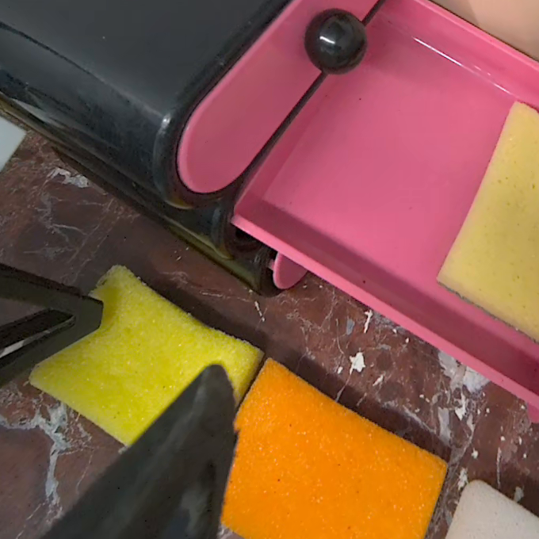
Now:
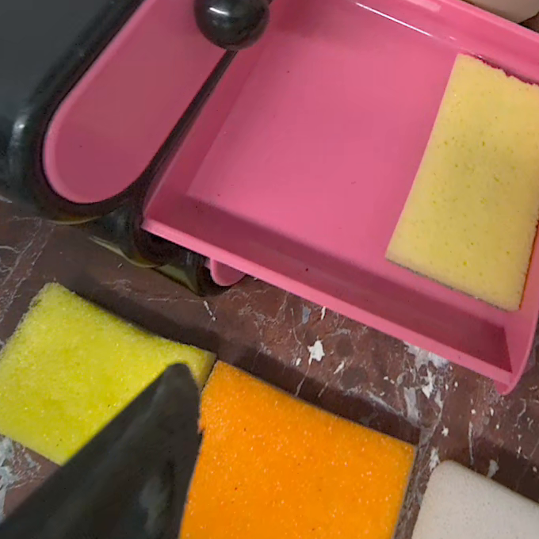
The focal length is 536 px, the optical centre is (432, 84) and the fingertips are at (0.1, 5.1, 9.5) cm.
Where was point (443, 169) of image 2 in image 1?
[496, 205]
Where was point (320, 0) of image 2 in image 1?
[393, 37]
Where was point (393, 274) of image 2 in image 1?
[442, 297]
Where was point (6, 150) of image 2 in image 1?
[153, 138]
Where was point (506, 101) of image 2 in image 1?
out of view
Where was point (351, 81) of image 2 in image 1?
[416, 114]
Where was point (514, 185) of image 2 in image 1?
out of view
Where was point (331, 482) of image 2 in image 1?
[369, 485]
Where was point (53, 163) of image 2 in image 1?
[185, 154]
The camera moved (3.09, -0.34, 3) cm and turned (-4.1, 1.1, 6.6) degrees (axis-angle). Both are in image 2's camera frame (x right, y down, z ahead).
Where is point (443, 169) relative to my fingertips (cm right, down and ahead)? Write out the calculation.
Same point in image 1: (496, 205)
Lens distortion: small
Corrected for the turn = (496, 205) rotated by (4.1, -1.1, -6.6) degrees = (496, 158)
Parallax in x = 496 − 443 = 53 px
Pixels from centre = 496 − 432 = 64 px
Depth = (focal length × move right − pixels from centre × move ahead) ÷ parallax = (536 × 3.09 − 64 × 3) ÷ 53 = (1656.24 − 192) ÷ 53 = 1464.24 ÷ 53 = 27.6 cm
Right of the camera ≈ 0.6 cm
Down from the camera ≈ 4.1 cm
From the fingertips = (right, down, depth) − fingertips = (0.6, 4.1, 27.6) − (0.1, 5.1, 9.5) = (0.5, -1.0, 18.1) cm
If I closed now, would that point be between the fingertips? no
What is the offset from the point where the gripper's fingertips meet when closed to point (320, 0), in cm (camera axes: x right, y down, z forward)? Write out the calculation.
Same point in image 1: (393, 37)
Lens distortion: small
Corrected for the turn = (393, 37) rotated by (4.1, -1.1, -6.6) degrees = (375, 3)
Parallax in x = 375 − 320 = 55 px
Pixels from centre = 375 − 432 = -57 px
Depth = (focal length × move right − pixels from centre × move ahead) ÷ parallax = (536 × 3.09 − (-57) × 3) ÷ 55 = (1656.24 − (-171)) ÷ 55 = 1827.24 ÷ 55 = 33.2 cm
Right of the camera ≈ -6.9 cm
Down from the camera ≈ -4.9 cm
From the fingertips = (right, down, depth) − fingertips = (-6.9, -4.9, 33.2) − (0.1, 5.1, 9.5) = (-7.0, -10.0, 23.7) cm
If I closed now, would that point be between the fingertips? no
